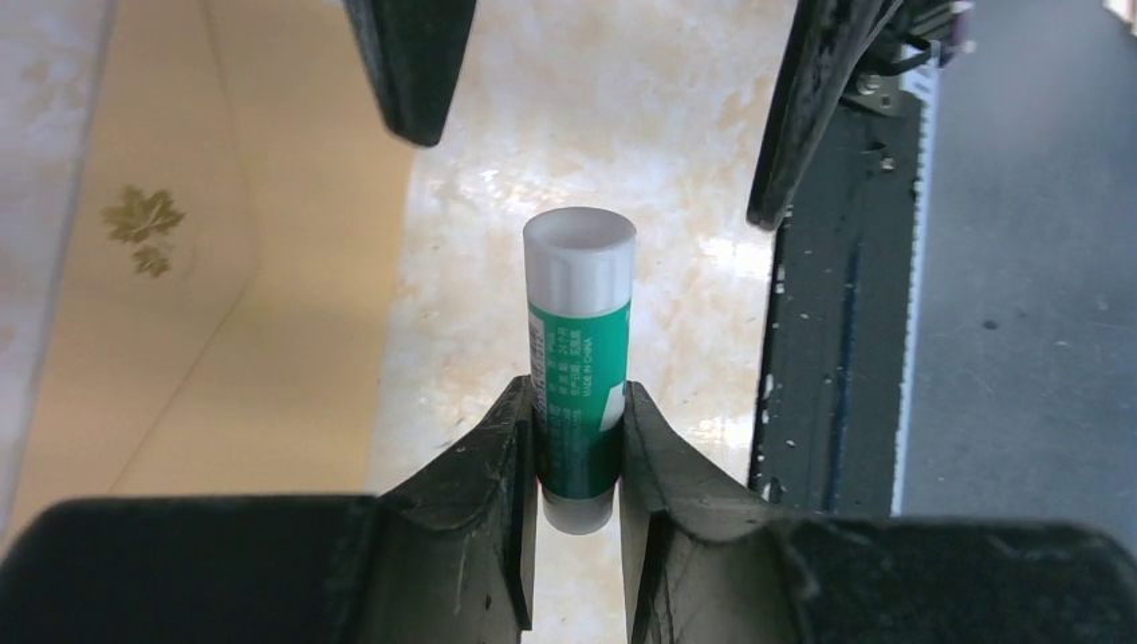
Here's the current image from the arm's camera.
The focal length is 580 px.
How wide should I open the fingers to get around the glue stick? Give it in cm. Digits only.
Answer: 1.8
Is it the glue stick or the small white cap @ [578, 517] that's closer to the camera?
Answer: glue stick
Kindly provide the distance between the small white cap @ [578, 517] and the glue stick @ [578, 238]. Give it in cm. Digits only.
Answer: 6.5
